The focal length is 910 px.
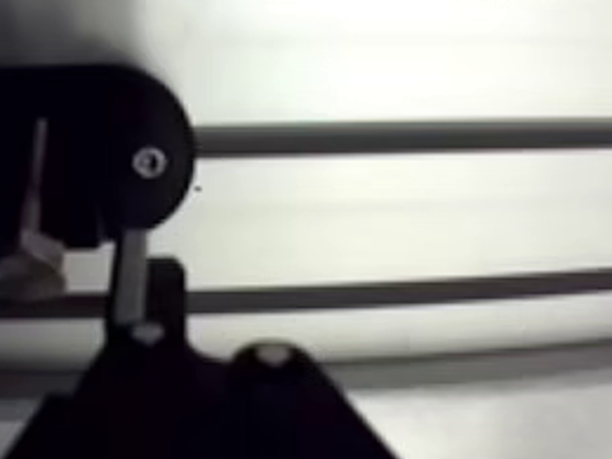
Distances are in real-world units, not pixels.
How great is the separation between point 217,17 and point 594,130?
0.113 meters

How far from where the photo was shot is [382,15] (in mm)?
217

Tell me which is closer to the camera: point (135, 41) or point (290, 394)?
point (290, 394)

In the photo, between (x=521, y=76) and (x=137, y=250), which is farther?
(x=521, y=76)

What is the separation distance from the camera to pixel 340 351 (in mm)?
270

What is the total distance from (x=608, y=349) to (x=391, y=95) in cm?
12.1

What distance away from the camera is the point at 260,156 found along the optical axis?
232 mm

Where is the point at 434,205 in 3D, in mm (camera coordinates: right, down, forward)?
(35, -6, 248)

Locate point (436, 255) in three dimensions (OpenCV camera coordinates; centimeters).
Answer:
(3.7, 0.7, 25.6)

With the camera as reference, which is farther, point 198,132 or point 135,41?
point 198,132

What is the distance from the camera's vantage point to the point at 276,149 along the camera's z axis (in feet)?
0.769

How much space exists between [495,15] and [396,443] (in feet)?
0.440

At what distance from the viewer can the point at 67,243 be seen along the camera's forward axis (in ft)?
0.658

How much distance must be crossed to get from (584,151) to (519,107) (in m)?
0.027

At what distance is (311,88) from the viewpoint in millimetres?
223

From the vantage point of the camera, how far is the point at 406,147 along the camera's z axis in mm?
239

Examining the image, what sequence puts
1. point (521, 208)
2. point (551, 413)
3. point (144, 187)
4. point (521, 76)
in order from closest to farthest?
1. point (144, 187)
2. point (521, 76)
3. point (521, 208)
4. point (551, 413)

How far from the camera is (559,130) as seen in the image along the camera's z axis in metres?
0.247

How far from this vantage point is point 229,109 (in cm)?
22.3

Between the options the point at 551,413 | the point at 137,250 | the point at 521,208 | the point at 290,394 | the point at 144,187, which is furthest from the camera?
the point at 551,413

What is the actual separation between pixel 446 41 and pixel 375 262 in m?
0.066

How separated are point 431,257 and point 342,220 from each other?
3.0 centimetres

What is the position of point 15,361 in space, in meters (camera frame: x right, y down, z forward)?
(-0.085, 0.040, 0.255)
